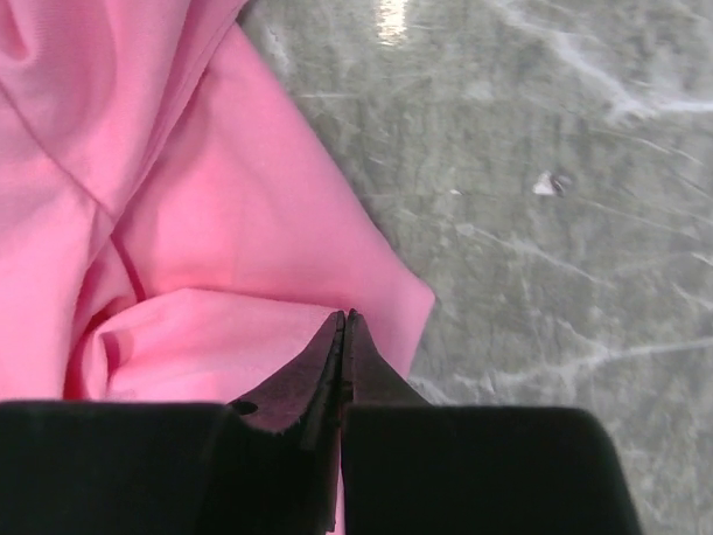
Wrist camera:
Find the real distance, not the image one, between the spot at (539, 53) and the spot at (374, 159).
0.07 metres
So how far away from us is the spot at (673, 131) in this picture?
0.18 metres
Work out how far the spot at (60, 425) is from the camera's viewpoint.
0.03 metres
